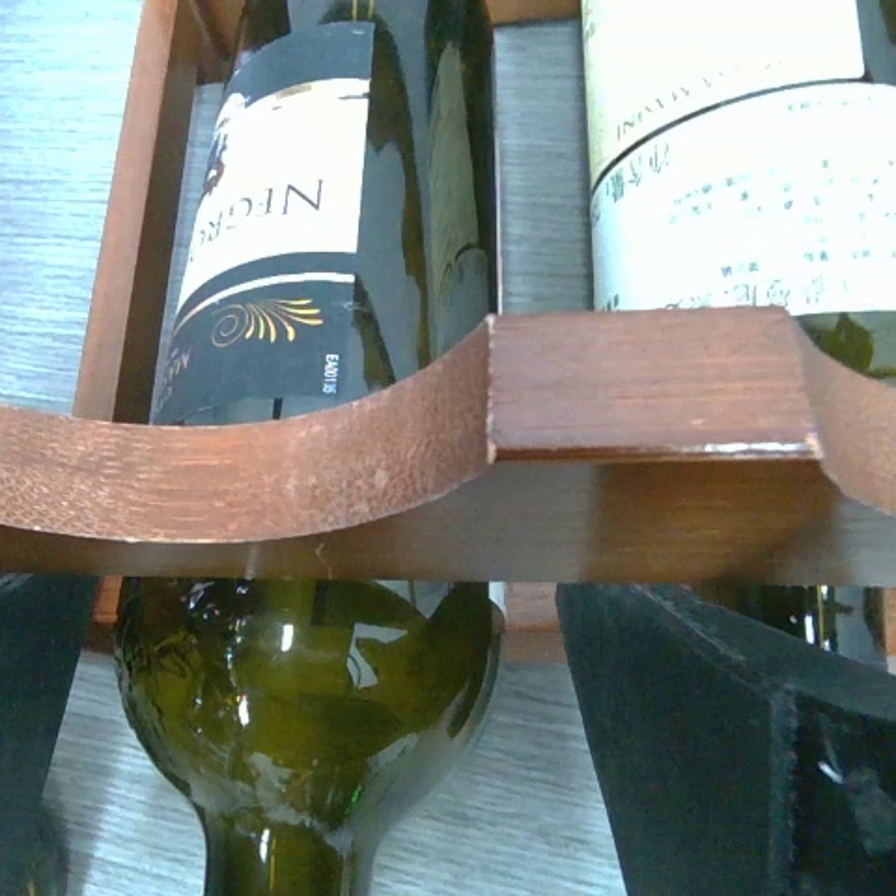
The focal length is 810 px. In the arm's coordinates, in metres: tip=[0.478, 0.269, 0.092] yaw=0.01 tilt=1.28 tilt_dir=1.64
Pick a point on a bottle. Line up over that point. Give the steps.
Bottle: pixel (781, 187)
Where the gripper would land: (317, 555)
Offset right in the image ~ 0.091 m
Offset up in the image ~ 0.065 m
Image right, in the arm's axes = (cos(yaw), sin(yaw)) = (cos(0.01), sin(0.01)) = (1.000, 0.010)
Image up, in the arm's axes = (-sin(yaw), cos(yaw)) = (-0.010, 1.000)
Move = offset right * image right + offset up * image up = 0.091 * (1.000, 0.010) + 0.065 * (-0.010, 1.000) = (0.090, 0.066) m
Goal = tip + move = (0.478, 0.269) + (0.090, 0.066) = (0.568, 0.335) m
Distance to move = sqrt(0.090**2 + 0.066**2) = 0.112 m
Lined up already (within 0.02 m)? 0.112 >= 0.02, so no
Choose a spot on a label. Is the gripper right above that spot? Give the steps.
Label: pixel (264, 318)
Where the gripper would land: (317, 555)
Offset right in the image ~ -0.008 m
Offset up in the image ~ 0.042 m
Image right, in the arm's axes = (cos(yaw), sin(yaw)) = (cos(0.01), sin(0.01)) = (1.000, 0.010)
Image up, in the arm's axes = (-sin(yaw), cos(yaw)) = (-0.010, 1.000)
Move = offset right * image right + offset up * image up = -0.008 * (1.000, 0.010) + 0.042 * (-0.010, 1.000) = (-0.008, 0.042) m
Goal = tip + move = (0.478, 0.269) + (-0.008, 0.042) = (0.470, 0.311) m
Distance to move = sqrt((-0.008)**2 + 0.042**2) = 0.043 m
Lined up (within 0.02 m)? 0.043 >= 0.02, so no
